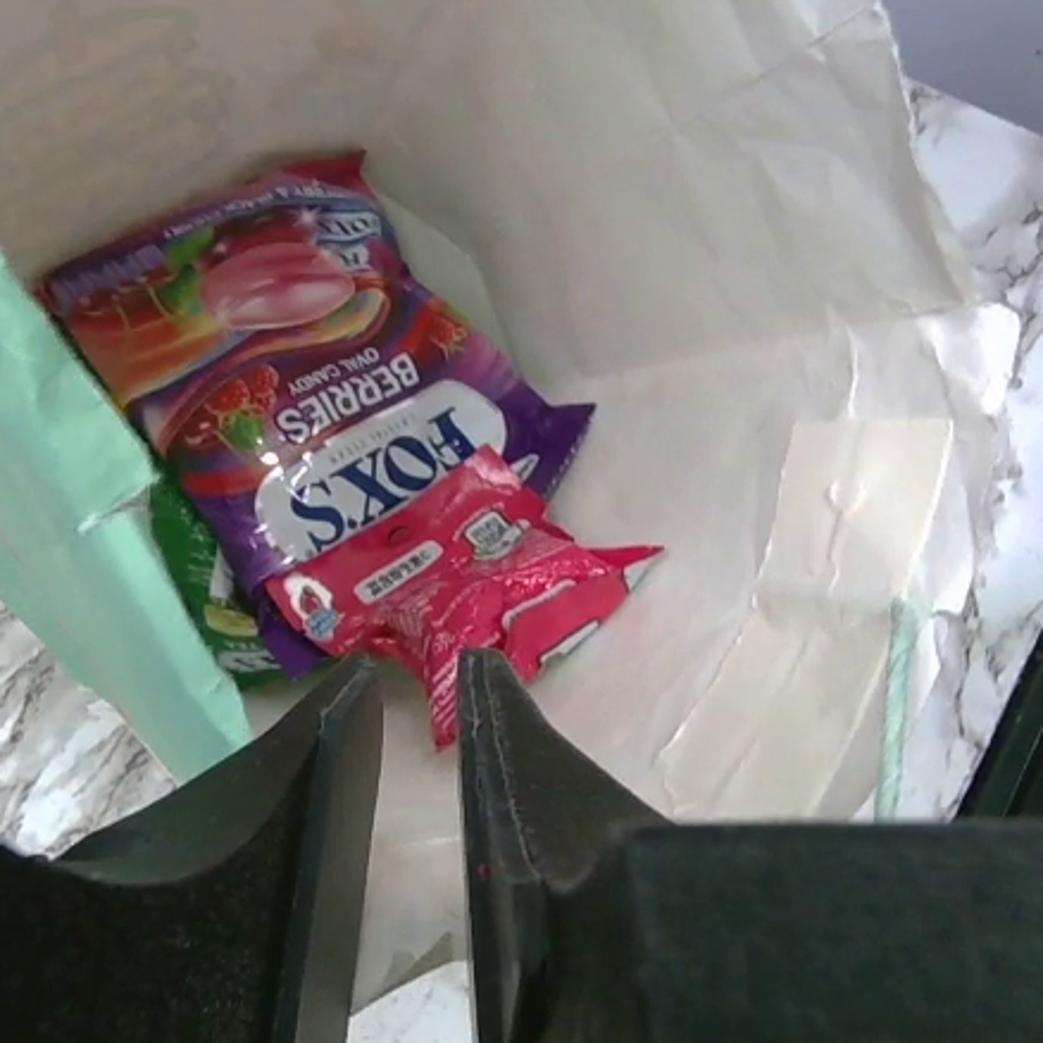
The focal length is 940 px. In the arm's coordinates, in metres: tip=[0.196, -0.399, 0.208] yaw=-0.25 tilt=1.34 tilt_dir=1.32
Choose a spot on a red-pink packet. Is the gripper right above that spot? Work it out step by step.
Red-pink packet: pixel (467, 565)
Where the gripper would land: (434, 859)
Gap right in the picture: about 0.010 m
Gap up in the picture: about 0.073 m
Picture right, in the arm's axes = (cos(yaw), sin(yaw)) = (cos(-0.25), sin(-0.25)) = (0.969, -0.247)
Picture up, in the arm's axes = (-sin(yaw), cos(yaw)) = (0.247, 0.969)
Move = gap right * picture right + gap up * picture up = 0.010 * (0.969, -0.247) + 0.073 * (0.247, 0.969) = (0.028, 0.068) m
Goal = tip + move = (0.196, -0.399) + (0.028, 0.068) = (0.224, -0.331) m
Length of the move = sqrt(0.028^2 + 0.068^2) = 0.074 m
Lined up (within 0.02 m)? 0.074 >= 0.02, so no
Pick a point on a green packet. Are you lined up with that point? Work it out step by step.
Green packet: pixel (186, 546)
Where the gripper would land: (434, 859)
Gap right in the picture: about -0.075 m
Gap up in the picture: about 0.081 m
Picture right, in the arm's axes = (cos(yaw), sin(yaw)) = (cos(-0.25), sin(-0.25)) = (0.969, -0.247)
Picture up, in the arm's axes = (-sin(yaw), cos(yaw)) = (0.247, 0.969)
Move = gap right * picture right + gap up * picture up = -0.075 * (0.969, -0.247) + 0.081 * (0.247, 0.969) = (-0.053, 0.097) m
Goal = tip + move = (0.196, -0.399) + (-0.053, 0.097) = (0.143, -0.302) m
Length of the move = sqrt((-0.053)^2 + 0.097^2) = 0.111 m
Lined up (within 0.02 m)? 0.111 >= 0.02, so no
